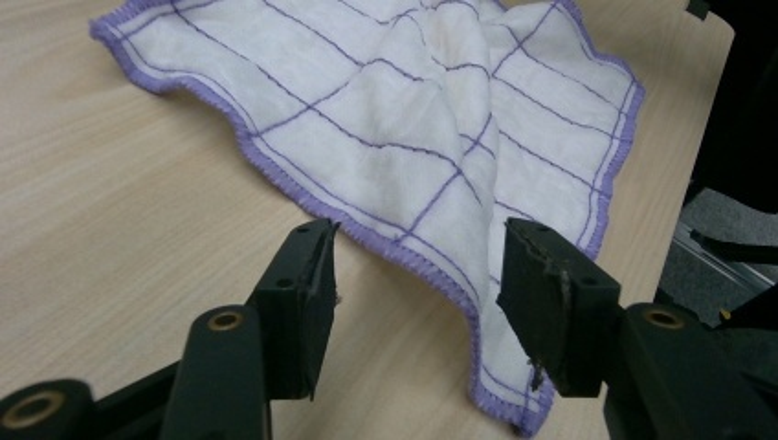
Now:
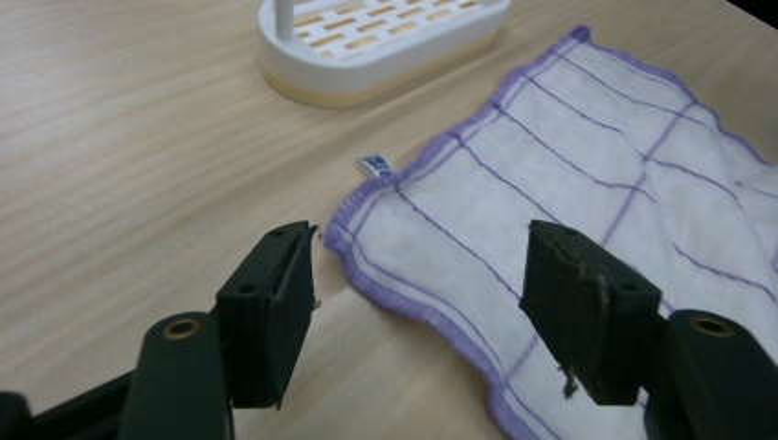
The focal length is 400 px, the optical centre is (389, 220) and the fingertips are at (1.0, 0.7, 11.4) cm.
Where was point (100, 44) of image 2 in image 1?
out of view
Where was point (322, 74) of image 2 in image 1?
out of view
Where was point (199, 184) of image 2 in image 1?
out of view
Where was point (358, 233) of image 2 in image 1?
[132, 36]
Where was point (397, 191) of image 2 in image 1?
[177, 13]
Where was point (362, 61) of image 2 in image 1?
out of view
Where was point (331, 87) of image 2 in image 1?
out of view
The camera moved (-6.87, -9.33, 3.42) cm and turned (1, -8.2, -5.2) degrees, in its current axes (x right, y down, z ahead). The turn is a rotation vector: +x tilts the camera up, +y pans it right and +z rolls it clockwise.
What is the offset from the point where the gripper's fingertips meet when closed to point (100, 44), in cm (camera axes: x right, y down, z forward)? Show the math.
In image 1: out of view, so can't triangulate
Depth ≈ 18.9 cm
Right of the camera ≈ -13.8 cm
Down from the camera ≈ -8.4 cm
From the fingertips = (right, down, depth) − fingertips = (-13.8, -8.4, 18.9) − (1.0, 0.7, 11.4) = (-14.8, -9.1, 7.5) cm
Between the fingers? no
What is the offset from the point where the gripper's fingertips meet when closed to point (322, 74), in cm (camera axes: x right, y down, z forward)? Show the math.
In image 1: out of view, so can't triangulate
Depth ≈ 17.9 cm
Right of the camera = (x − centre x) × depth / focal length = (322 − 389) × 17.9 / 400 = -3.0 cm
Down from the camera = (y − centre y) × depth / focal length = (74 − 220) × 17.9 / 400 = -6.5 cm
From the fingertips = (right, down, depth) − fingertips = (-3.0, -6.5, 17.9) − (1.0, 0.7, 11.4) = (-4.0, -7.2, 6.5) cm
Between the fingers? no
